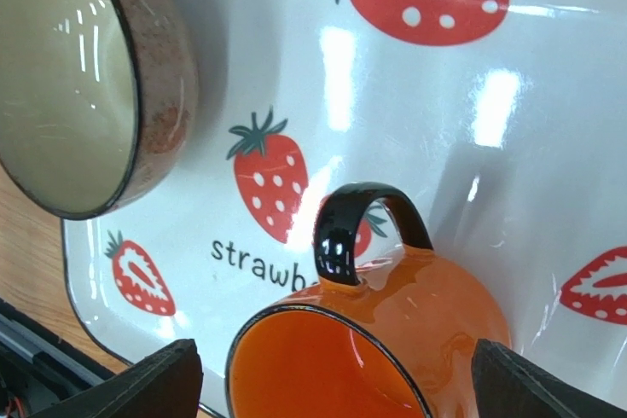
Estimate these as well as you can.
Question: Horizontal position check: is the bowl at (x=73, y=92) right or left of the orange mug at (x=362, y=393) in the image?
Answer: left

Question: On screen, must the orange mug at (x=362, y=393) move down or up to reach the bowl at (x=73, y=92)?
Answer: up

